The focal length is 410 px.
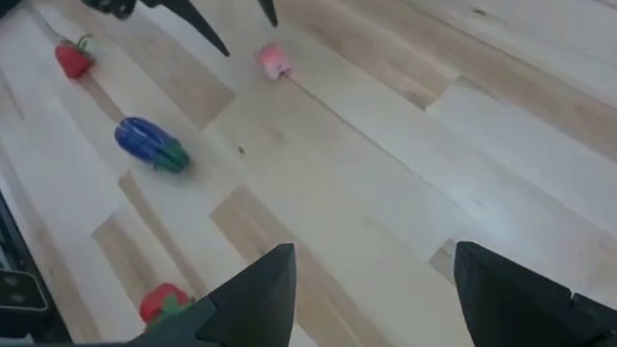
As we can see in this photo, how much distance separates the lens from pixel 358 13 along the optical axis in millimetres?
382

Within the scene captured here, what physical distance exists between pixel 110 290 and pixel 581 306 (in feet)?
1.14

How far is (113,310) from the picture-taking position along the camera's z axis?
32.7 centimetres

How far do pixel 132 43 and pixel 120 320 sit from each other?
303 millimetres

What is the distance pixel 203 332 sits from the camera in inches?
2.43

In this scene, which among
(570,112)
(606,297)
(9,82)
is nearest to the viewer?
(606,297)

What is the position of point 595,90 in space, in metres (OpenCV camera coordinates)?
(0.205, -0.059, 0.277)

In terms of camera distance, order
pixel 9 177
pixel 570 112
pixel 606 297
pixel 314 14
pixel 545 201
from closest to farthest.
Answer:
1. pixel 606 297
2. pixel 545 201
3. pixel 570 112
4. pixel 314 14
5. pixel 9 177

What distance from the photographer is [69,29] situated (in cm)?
52.3

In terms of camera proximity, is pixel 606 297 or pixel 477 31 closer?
pixel 606 297

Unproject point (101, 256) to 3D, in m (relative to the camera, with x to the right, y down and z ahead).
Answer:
(-0.174, 0.070, 0.354)

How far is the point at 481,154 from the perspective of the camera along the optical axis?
28.4 centimetres

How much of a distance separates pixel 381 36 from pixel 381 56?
0.075 feet

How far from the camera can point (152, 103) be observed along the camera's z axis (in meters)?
0.42

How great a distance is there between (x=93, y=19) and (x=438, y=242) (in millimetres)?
485

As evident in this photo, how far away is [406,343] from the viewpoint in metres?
0.25

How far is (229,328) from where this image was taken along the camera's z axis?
0.06 meters

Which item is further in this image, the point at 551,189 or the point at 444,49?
the point at 444,49

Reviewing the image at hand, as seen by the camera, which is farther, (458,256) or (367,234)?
(367,234)

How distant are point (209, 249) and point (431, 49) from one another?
244 millimetres

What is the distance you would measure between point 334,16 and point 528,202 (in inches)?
9.60

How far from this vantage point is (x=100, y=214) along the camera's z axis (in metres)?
0.37

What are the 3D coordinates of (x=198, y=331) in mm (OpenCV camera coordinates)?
(-17, 24, 62)
